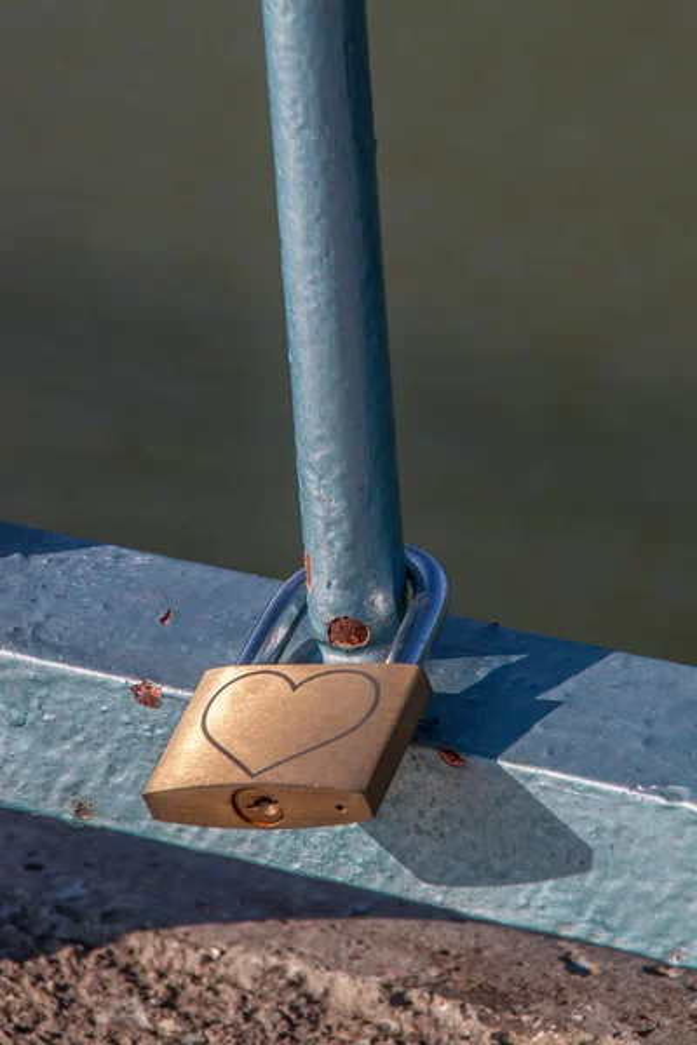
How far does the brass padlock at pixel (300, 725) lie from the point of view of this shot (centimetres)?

It's 42.8 centimetres away.

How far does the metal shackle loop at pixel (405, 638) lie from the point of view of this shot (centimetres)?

It's 44.6 centimetres away.

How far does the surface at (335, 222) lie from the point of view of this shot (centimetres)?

It's 41.8 centimetres away.

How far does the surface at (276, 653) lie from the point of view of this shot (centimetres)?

It's 45.4 centimetres away.

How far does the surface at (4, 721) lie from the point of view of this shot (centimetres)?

It's 48.6 centimetres away.

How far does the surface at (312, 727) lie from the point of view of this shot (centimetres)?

It's 42.8 centimetres away.

